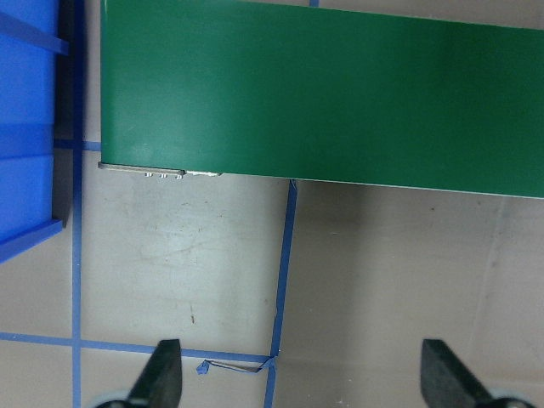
Depth reading at the spot at pixel (464, 337)? Round it. Answer in a sentence.

Measured from the camera, the spot at pixel (464, 337) is 19 inches away.

quick q: the spot at pixel (197, 80) farther from cam than the spot at pixel (274, 261)? Return a boolean.

false

Tell me the distance from the viewpoint to the spot at pixel (388, 110). Round it. Answer in a sentence.

In this image, the depth of the spot at pixel (388, 110) is roughly 14 inches.

